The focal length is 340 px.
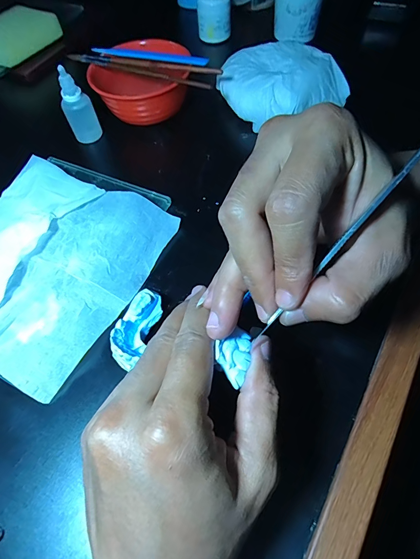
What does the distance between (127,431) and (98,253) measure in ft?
0.598

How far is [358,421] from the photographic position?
0.219 m

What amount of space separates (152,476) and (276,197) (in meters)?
0.117

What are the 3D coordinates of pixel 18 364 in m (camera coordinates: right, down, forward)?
(-0.135, 0.060, 0.242)

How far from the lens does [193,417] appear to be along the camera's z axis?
5.31 inches

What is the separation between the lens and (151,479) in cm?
12.8

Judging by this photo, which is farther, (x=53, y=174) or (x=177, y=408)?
(x=53, y=174)

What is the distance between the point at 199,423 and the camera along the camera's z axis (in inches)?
5.35

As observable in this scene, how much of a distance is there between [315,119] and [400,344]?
176mm

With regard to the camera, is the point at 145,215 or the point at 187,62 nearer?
the point at 145,215

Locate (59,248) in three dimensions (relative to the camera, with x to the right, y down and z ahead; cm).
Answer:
(-12.9, -2.7, 29.3)

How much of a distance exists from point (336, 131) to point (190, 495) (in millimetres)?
154

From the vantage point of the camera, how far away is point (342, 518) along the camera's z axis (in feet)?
0.636

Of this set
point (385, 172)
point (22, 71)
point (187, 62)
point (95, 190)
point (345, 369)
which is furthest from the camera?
point (22, 71)

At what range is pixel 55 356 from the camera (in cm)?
24.4

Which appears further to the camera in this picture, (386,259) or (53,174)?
(53,174)

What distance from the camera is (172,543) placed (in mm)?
130

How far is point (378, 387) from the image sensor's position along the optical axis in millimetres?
228

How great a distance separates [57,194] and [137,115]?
127 millimetres

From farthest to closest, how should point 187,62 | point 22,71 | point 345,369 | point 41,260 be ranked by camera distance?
point 22,71
point 187,62
point 41,260
point 345,369

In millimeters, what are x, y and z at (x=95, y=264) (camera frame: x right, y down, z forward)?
(-94, -12, 282)

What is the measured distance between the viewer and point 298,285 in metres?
0.149

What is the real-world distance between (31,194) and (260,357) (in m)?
0.266
